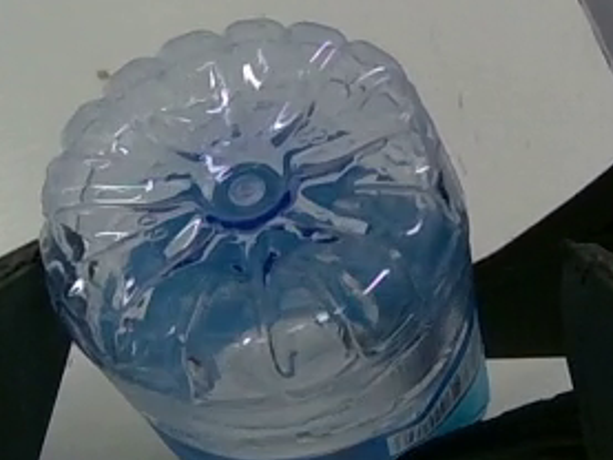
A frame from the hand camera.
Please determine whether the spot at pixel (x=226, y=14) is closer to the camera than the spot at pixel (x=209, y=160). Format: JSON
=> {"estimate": false}
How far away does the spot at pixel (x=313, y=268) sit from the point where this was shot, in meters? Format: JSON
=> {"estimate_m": 0.133}
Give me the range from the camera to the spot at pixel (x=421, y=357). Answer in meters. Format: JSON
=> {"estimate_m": 0.152}
